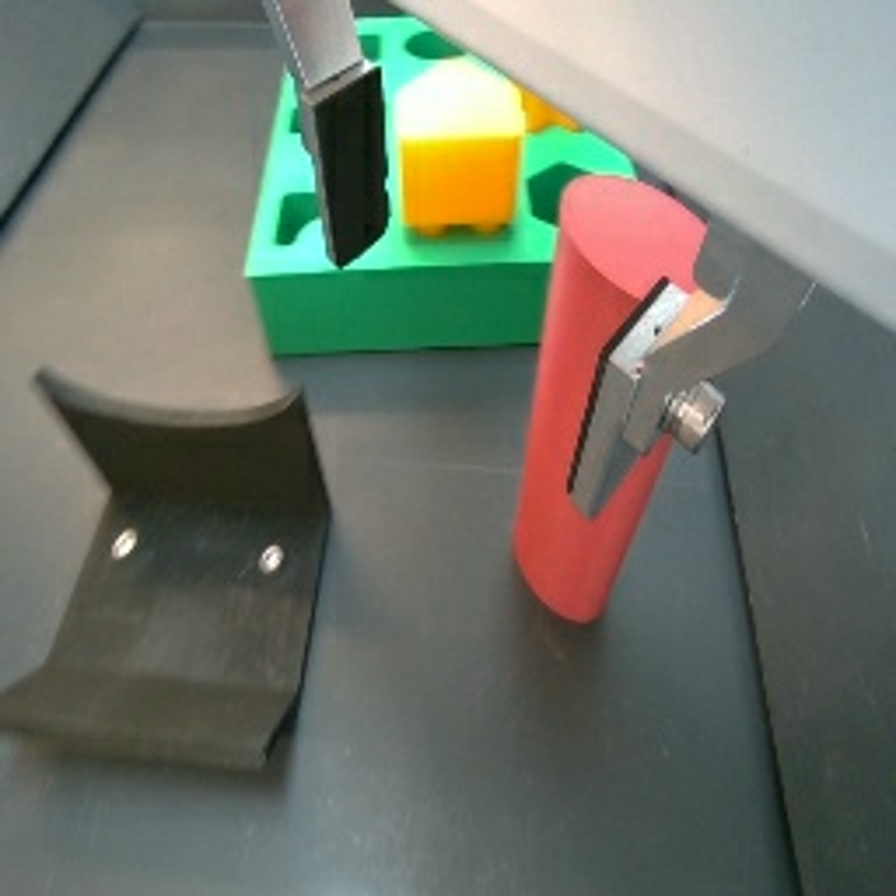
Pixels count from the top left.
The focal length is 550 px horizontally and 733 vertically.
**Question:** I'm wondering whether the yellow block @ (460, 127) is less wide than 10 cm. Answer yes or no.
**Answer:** Yes.

